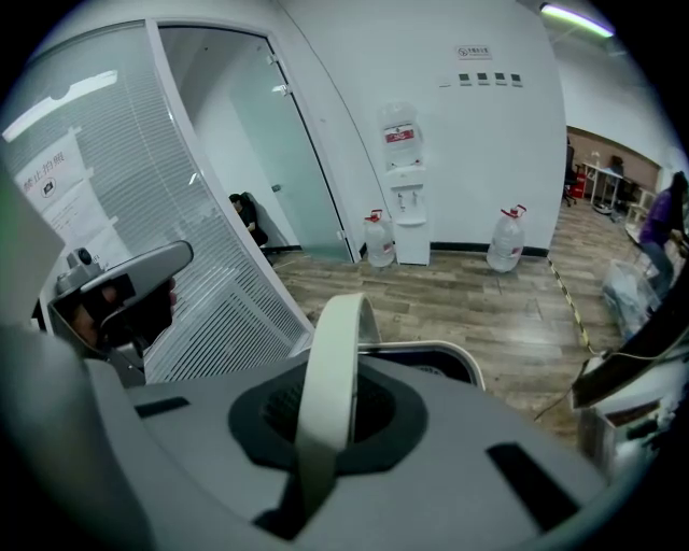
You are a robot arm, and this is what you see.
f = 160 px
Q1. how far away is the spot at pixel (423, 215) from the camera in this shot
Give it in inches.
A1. Its depth is about 44.1 inches.

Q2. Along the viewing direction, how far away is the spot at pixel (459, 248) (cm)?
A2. 136.0 centimetres, roughly.

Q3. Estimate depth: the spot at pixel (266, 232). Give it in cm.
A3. Estimated at 268.1 centimetres.

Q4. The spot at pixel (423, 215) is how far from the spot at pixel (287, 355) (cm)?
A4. Around 144.5 centimetres.

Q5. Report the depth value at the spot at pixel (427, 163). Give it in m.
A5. 1.040 metres, roughly.

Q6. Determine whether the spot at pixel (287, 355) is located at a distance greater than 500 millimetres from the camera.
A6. Yes

